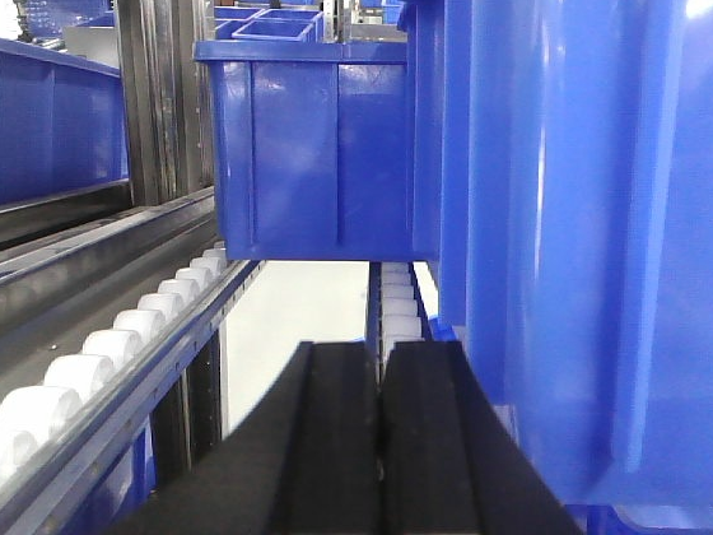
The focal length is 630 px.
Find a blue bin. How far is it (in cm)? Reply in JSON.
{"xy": [313, 136], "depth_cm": 51.7}
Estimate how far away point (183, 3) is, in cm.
87.8
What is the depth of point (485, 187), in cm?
21.5
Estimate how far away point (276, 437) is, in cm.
8.3
